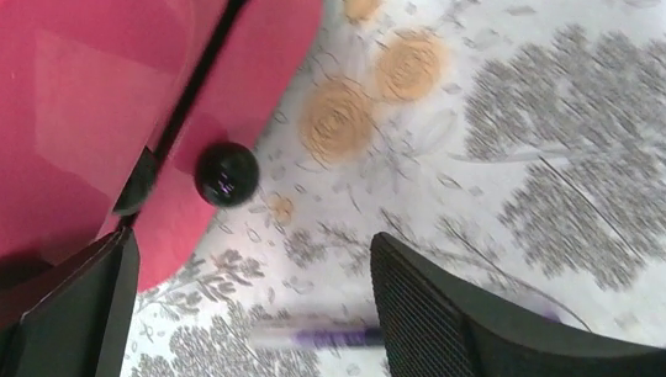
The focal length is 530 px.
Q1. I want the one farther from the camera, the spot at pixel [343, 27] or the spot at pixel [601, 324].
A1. spot at pixel [343, 27]

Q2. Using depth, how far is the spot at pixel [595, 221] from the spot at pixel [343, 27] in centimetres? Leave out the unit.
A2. 12.9

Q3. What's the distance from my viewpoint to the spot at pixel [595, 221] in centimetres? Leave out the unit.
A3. 19.7

